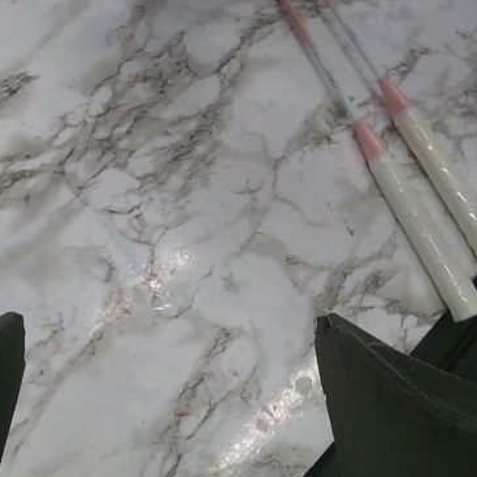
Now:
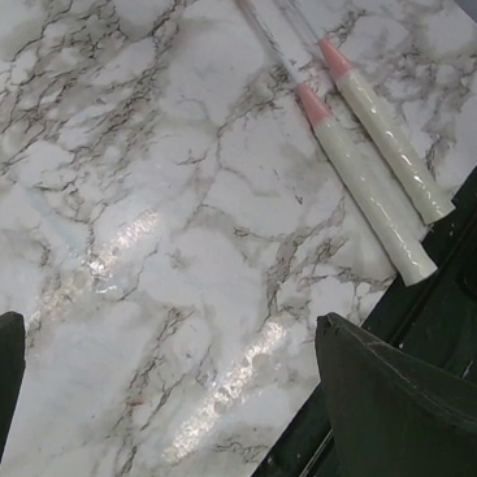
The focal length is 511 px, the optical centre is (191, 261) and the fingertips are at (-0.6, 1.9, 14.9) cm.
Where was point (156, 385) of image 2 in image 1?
[203, 398]
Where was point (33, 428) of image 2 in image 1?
[89, 428]
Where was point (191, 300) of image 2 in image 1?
[241, 322]
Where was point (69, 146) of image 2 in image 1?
[136, 173]
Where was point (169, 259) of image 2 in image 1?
[222, 282]
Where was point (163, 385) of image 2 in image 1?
[209, 399]
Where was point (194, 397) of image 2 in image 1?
[238, 413]
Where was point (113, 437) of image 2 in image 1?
[161, 443]
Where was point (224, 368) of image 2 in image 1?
[268, 388]
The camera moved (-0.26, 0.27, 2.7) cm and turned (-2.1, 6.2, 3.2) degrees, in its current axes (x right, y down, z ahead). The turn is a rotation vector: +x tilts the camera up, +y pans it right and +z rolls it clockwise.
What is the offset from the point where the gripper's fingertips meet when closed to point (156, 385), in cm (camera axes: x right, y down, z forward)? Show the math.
Same point in image 1: (203, 398)
Lens distortion: small
Corrected for the turn = (203, 398) rotated by (2.1, -6.2, -3.2) degrees = (155, 379)
Shift in y = 379 - 385 = -6 px, too small to triangulate
Depth ≈ 34.1 cm
Right of the camera = (x - centre x) * depth / focal length = (156 - 191) * 34.1 / 511 = -2.3 cm
Down from the camera = (y - centre y) * depth / focal length = (385 - 261) * 34.1 / 511 = 8.3 cm
Offset = (right, down, depth) - fingertips = (-2.3, 8.3, 34.1) - (-0.6, 1.9, 14.9) = (-1.7, 6.4, 19.2) cm
Between the fingers? no
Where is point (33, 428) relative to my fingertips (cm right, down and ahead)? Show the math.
Same point in image 1: (89, 428)
Lens distortion: small
Corrected for the turn = (89, 428) rotated by (2.1, -6.2, -3.2) degrees = (41, 419)
Shift in y = 419 - 428 = -9 px, too small to triangulate
Depth ≈ 30.6 cm
Right of the camera ≈ -9.6 cm
Down from the camera ≈ 10.1 cm
Offset = (right, down, depth) - fingertips = (-9.6, 10.1, 30.6) - (-0.6, 1.9, 14.9) = (-9.0, 8.2, 15.7) cm
Between the fingers? no
